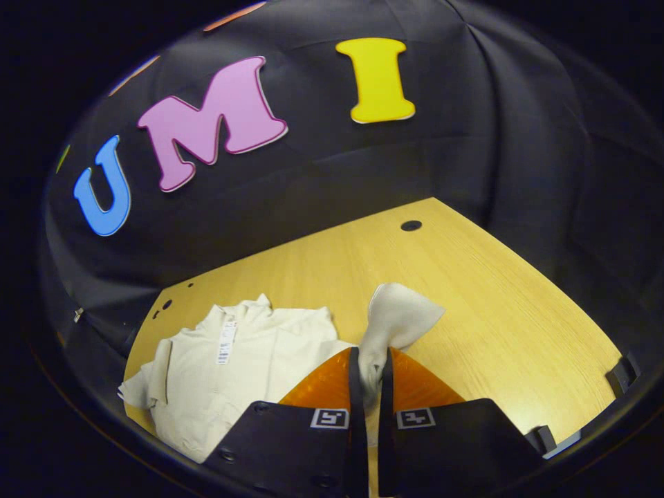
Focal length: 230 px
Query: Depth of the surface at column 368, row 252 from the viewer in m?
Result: 0.48 meters
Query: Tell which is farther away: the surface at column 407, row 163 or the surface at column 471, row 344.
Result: the surface at column 407, row 163
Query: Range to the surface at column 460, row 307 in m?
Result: 0.27 meters
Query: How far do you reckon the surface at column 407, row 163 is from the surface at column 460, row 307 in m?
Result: 0.47 meters
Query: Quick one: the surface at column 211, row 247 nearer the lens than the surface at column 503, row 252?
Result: no
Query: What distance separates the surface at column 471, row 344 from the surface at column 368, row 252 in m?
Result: 0.31 meters
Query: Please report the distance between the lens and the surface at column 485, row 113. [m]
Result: 0.42 meters
